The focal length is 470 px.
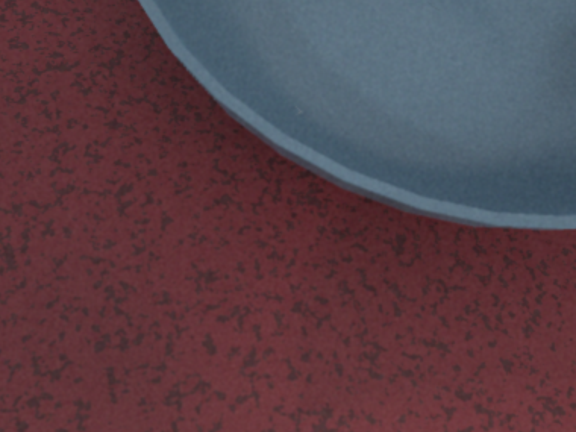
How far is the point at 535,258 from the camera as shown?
0.14 m

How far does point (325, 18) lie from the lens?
17.3cm

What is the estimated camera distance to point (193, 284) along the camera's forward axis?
0.12 m

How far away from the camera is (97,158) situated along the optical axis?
5.41 inches

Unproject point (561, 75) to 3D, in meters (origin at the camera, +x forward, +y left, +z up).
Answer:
(0.173, -0.096, 0.049)

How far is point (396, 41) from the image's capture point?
17.2 cm

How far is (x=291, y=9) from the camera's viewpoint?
0.564 feet

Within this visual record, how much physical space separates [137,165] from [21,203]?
0.106ft

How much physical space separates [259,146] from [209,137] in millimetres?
16

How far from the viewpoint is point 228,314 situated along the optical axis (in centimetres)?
12.1

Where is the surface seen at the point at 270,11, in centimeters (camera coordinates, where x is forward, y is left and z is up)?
(17.0, 0.6, 6.9)

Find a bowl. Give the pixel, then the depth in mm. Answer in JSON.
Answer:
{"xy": [469, 49], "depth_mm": 176}

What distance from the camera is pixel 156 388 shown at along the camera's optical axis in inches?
4.30
